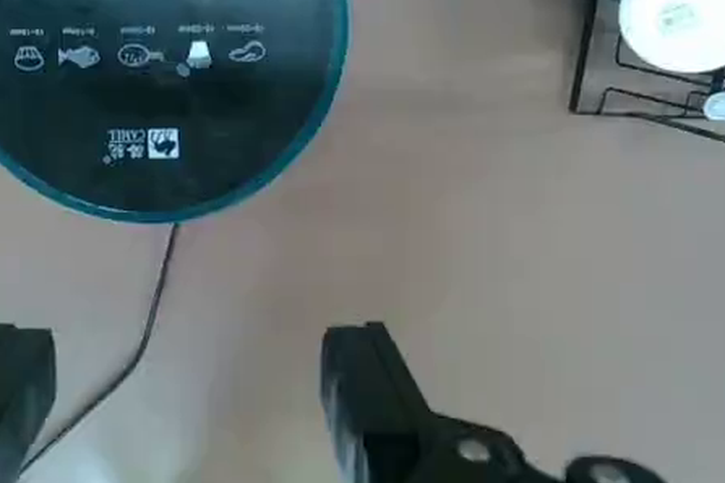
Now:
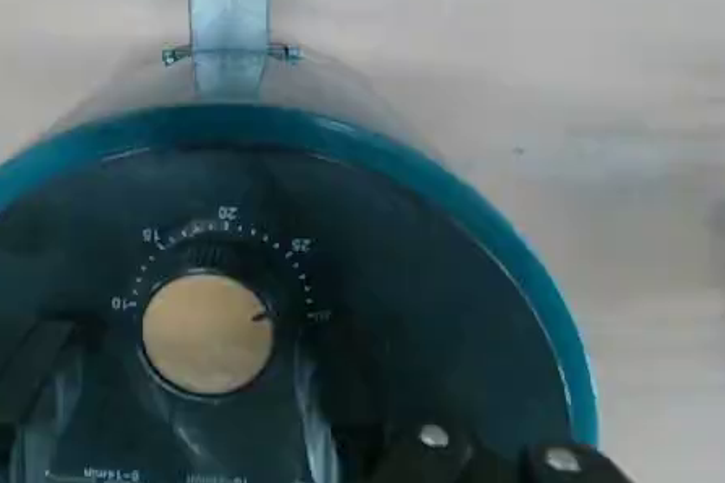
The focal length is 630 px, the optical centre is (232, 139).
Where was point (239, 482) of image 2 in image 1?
[149, 29]
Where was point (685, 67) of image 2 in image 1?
out of view
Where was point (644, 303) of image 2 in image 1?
[489, 65]
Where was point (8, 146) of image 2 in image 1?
out of view
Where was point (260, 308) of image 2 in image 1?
out of view
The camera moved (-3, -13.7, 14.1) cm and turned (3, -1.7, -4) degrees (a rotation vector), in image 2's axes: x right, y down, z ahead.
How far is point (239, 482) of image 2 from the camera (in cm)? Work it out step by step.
Match in image 1: (149, 29)
Lens distortion: small
Corrected for the turn = (149, 29) rotated by (-3, 1.7, 4) degrees = (175, 58)
Disparity in y = 58 - 482 = -424 px
Pixels from centre = 58 - 139 = -81 px
Depth = (focal length * move down - pixels from centre * move ahead) / disparity = (630 * (-13.7) - (-81) * 14.1) / (-424) = (-8631 - (-1142.1)) / (-424) = -7488.9 / (-424) = 17.7 cm
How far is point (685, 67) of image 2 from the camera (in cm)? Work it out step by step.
Match in image 1: out of view, so can't triangulate
Estimated depth: about 40.4 cm
